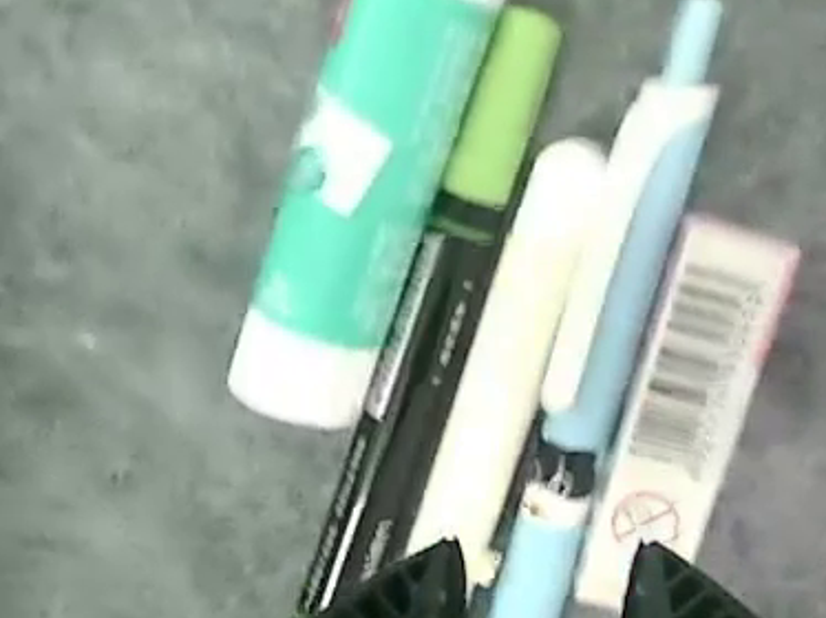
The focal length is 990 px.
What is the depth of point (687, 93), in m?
0.142
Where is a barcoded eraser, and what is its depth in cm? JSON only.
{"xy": [729, 281], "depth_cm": 14.2}
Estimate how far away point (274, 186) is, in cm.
14.8
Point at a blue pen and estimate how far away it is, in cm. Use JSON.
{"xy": [670, 120], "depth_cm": 14.2}
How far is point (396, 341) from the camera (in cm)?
14.9
